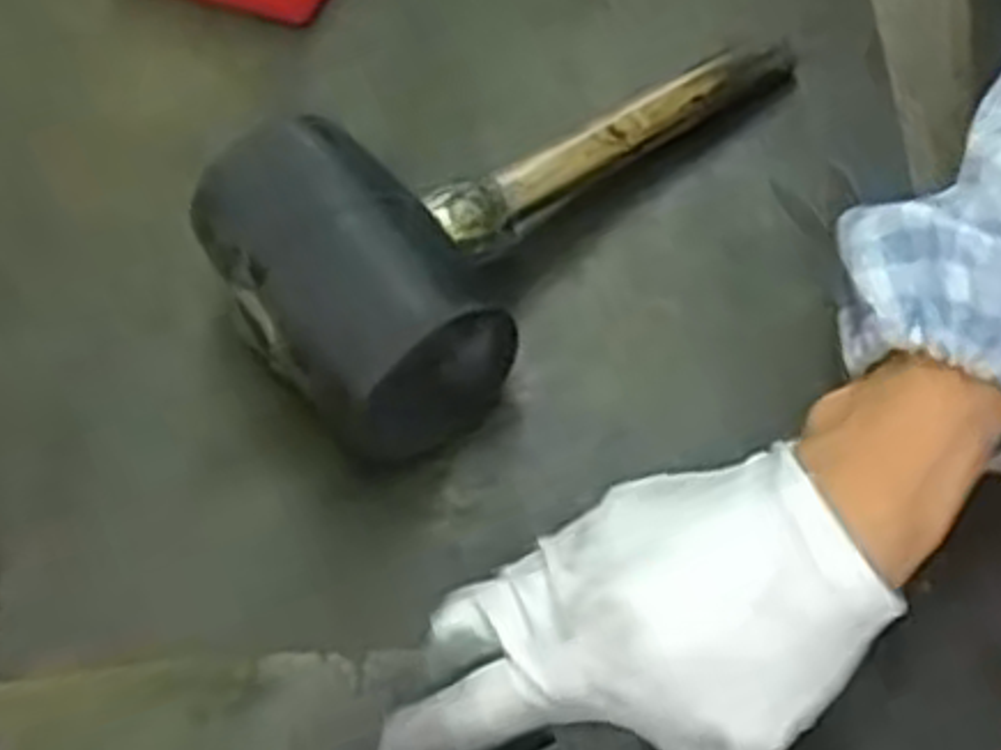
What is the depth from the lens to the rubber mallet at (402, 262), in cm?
49.8
